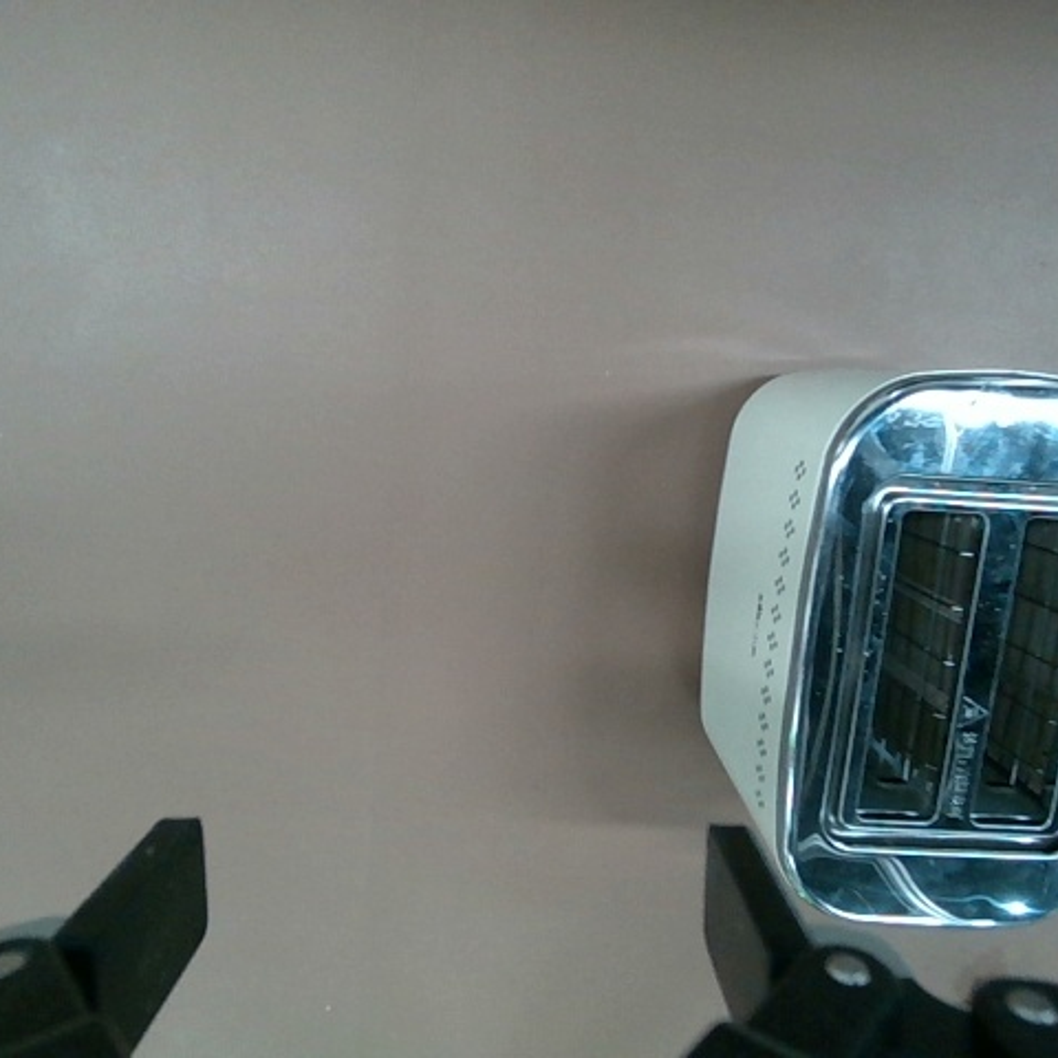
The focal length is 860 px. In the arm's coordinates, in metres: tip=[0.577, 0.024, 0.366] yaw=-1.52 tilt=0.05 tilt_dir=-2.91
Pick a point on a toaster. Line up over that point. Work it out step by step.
Toaster: pixel (955, 640)
Going straight down, the gripper lands at: (490, 531)
Error right in the image ≈ 0.201 m
Error up in the image ≈ -0.020 m
Image right, in the arm's axes = (cos(yaw), sin(yaw)) = (cos(-1.52), sin(-1.52)) = (0.051, -0.999)
Image up, in the arm's axes = (-sin(yaw), cos(yaw)) = (0.999, 0.051)
Move = error right × image right + error up × image up = 0.201 × (0.051, -0.999) + (-0.020) × (0.999, 0.051) = (-0.010, -0.202) m
Goal = tip + move = (0.577, 0.024) + (-0.010, -0.202) = (0.567, -0.178) m
Distance to move = √((-0.010)² + (-0.202)²) = 0.202 m
Already lined up (within 0.02 m)? 0.202 ≥ 0.02, so no
